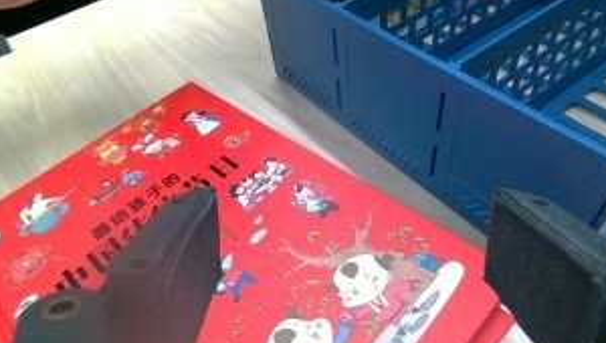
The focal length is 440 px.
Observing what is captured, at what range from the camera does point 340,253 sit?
0.201m

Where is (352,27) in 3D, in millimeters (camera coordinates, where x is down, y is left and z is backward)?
(-77, -27, -238)

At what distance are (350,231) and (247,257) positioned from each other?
0.166 ft

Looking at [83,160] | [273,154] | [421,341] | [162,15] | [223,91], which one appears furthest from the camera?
[162,15]

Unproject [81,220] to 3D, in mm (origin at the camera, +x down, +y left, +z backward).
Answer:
(27, 121, -243)

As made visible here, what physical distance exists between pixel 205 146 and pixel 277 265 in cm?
10.0

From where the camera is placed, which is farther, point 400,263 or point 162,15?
point 162,15

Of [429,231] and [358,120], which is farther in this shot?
[358,120]

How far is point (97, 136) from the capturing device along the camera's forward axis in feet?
1.120

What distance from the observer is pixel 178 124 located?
0.942 ft

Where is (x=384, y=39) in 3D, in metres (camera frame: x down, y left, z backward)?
(-0.065, -0.041, -0.219)

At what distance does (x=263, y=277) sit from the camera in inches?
7.83

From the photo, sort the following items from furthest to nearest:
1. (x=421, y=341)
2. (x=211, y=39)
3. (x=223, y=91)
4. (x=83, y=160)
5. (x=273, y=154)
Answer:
(x=211, y=39) > (x=223, y=91) > (x=83, y=160) > (x=273, y=154) > (x=421, y=341)

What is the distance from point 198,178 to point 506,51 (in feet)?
0.584

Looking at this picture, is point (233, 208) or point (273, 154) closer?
point (233, 208)

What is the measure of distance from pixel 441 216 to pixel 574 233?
17.3 centimetres

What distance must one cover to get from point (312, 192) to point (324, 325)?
0.073 metres

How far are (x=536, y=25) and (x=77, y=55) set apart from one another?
0.394 meters

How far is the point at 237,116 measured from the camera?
28.3 cm

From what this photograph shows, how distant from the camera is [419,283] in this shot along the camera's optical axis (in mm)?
185

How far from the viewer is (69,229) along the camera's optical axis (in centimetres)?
24.0

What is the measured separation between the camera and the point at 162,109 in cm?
30.0

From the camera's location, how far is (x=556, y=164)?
17.2cm
